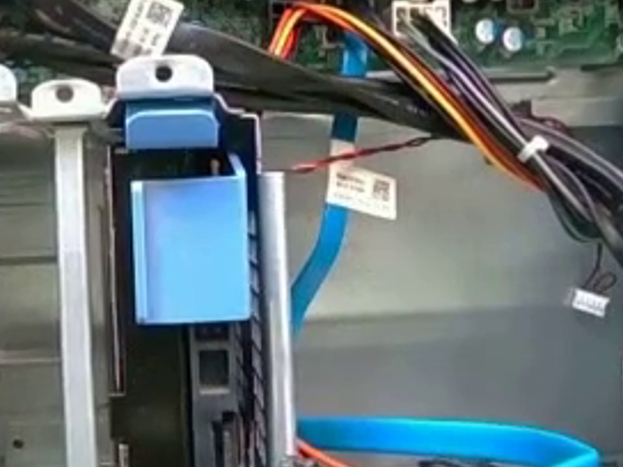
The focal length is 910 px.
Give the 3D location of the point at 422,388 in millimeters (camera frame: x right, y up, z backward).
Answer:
(39, -55, -339)

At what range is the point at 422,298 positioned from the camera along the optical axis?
1.106ft

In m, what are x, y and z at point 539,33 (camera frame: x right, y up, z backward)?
(0.077, 0.069, -0.319)

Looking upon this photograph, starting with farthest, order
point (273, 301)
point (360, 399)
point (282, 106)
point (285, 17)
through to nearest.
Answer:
point (360, 399)
point (285, 17)
point (282, 106)
point (273, 301)

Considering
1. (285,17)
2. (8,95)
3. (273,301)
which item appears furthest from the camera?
(285,17)

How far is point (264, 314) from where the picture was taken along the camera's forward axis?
176 mm

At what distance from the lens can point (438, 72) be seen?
268mm

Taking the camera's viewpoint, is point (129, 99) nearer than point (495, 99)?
Yes

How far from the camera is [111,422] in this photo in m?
0.168

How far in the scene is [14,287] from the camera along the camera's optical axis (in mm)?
307

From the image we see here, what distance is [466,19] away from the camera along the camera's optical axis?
0.310m

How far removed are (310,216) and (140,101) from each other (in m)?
0.163

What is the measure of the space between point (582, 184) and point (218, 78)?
0.349ft

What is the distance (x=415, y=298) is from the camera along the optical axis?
13.26 inches

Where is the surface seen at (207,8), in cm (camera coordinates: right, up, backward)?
(-3.5, 7.5, -29.6)

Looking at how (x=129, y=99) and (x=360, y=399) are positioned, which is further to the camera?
(x=360, y=399)

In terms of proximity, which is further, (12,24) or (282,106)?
(12,24)

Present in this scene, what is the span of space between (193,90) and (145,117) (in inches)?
0.41

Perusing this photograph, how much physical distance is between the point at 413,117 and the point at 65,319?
0.134 m

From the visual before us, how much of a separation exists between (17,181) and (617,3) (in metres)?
0.216

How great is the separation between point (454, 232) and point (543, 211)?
34 mm

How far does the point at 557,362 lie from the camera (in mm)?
348

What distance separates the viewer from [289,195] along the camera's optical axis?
32.0 centimetres
